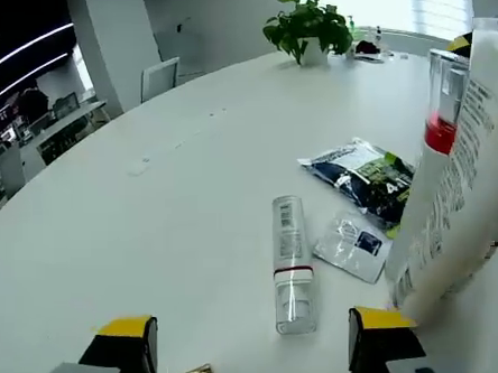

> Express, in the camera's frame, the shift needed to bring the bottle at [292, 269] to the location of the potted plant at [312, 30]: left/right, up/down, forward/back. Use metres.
Right 0.221 m, up 0.696 m, forward 0.528 m
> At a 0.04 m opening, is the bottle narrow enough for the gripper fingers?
Yes
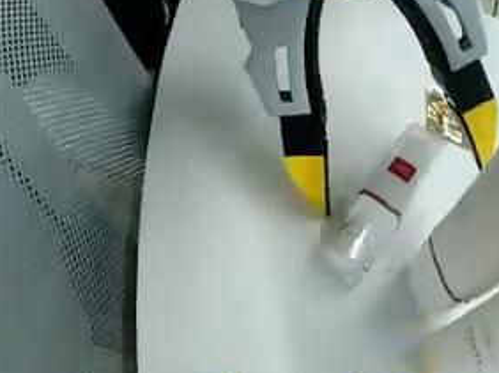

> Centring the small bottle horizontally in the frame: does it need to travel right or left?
Left
